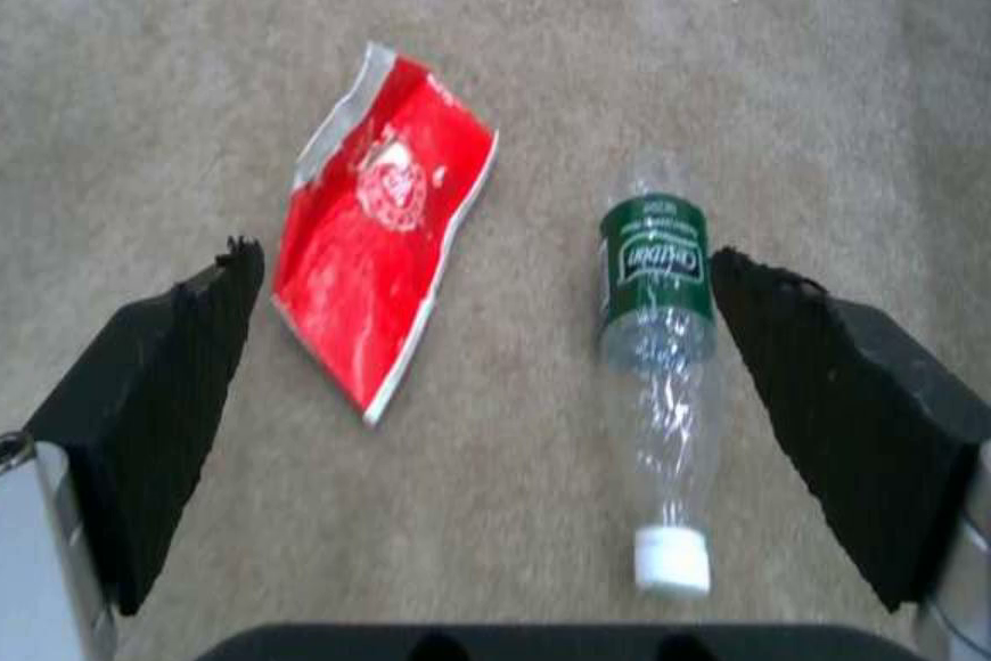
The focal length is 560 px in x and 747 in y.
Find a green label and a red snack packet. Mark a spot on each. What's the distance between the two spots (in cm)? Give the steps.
Green label: pixel (655, 264), depth ~ 28.2 cm
Red snack packet: pixel (393, 170), depth ~ 30.2 cm
Difference in the image plane ~ 14.1 cm
Depth difference = 30.2 - 28.2 = 2.0 cm
Total distance = sqrt(difference in the image plane**2 + depth difference**2) = sqrt(14.1**2 + 2.0**2) = 14.2 cm
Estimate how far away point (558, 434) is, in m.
0.30
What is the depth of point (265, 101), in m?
0.37
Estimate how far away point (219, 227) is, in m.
0.32
